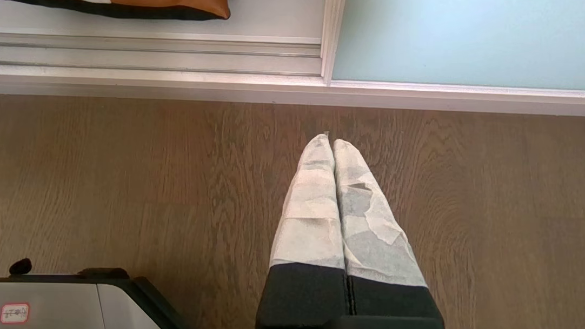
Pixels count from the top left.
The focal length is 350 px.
For this image, determine the depth of the silver bottom track seen at (140,58). Use inches. Just the number.
28

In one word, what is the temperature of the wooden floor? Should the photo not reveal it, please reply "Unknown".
Unknown

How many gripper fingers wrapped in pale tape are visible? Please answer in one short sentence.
There are two gripper fingers wrapped in pale tape.

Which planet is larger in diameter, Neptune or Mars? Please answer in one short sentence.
Neptune is larger in diameter than Mars.

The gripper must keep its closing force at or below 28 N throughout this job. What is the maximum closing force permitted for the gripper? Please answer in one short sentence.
The maximum permitted closing force is 28 N.

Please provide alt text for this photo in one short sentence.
A gripper with tape-wrapped fingers points across a brown wooden floor towards a sliding door track.

Work out which of pixel (423,16) and pixel (193,91) is closer to the camera.
pixel (423,16)

how far away is pixel (571,101) from the camera in this shot
Use inches. Just the number.
28

camera to pixel (22,62) distance pls
Use inches. Just the number.
28

